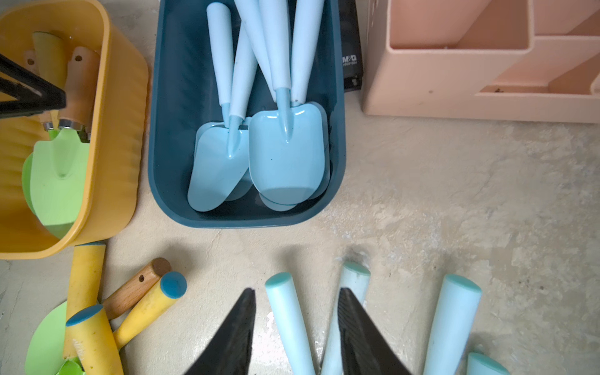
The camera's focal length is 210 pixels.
- fingertips to the peach desk organiser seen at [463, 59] along approach axis: 9 cm
- left or right from the jaws to the peach desk organiser: right
- required lateral move for the dark blue storage box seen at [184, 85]: left
